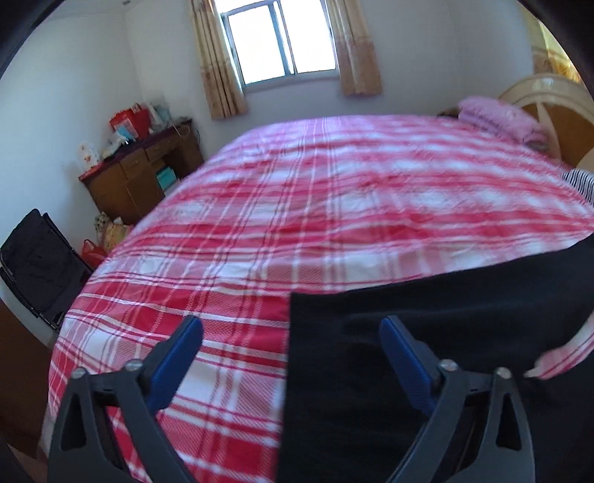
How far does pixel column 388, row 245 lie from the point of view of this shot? The camera is 0.284 m from pixel column 388, row 245.
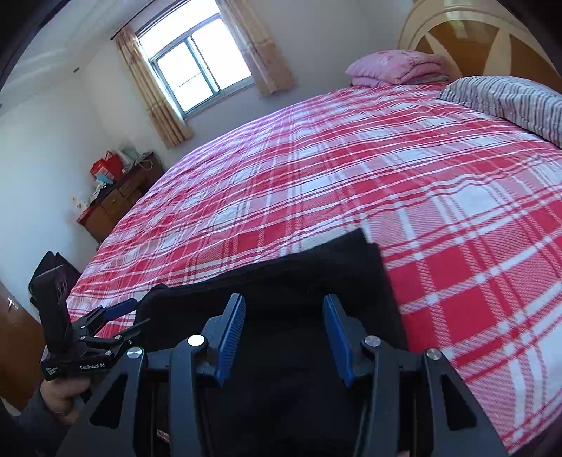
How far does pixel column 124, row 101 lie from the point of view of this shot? The camera is 1.743 m from pixel column 124, row 101.
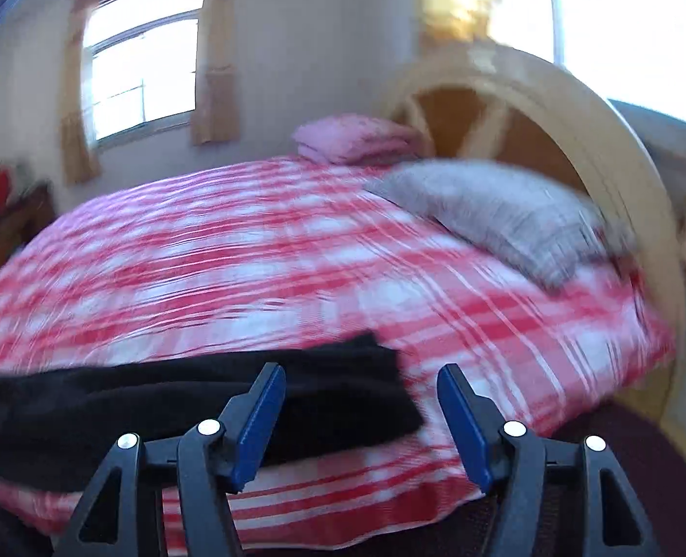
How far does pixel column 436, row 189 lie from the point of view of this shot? The camera is 0.610 m from pixel column 436, row 189.
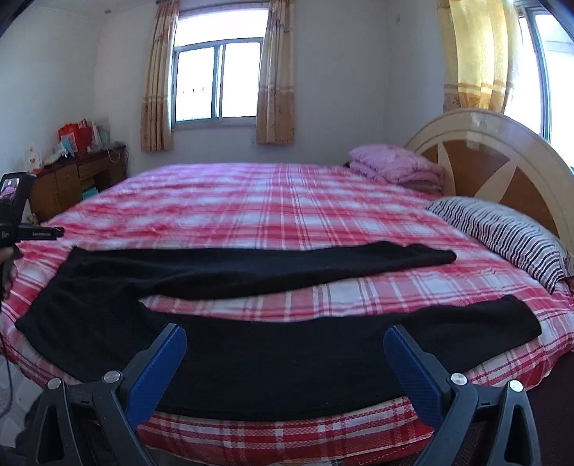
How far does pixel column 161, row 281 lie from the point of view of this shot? The camera is 0.334 m from pixel column 161, row 281.
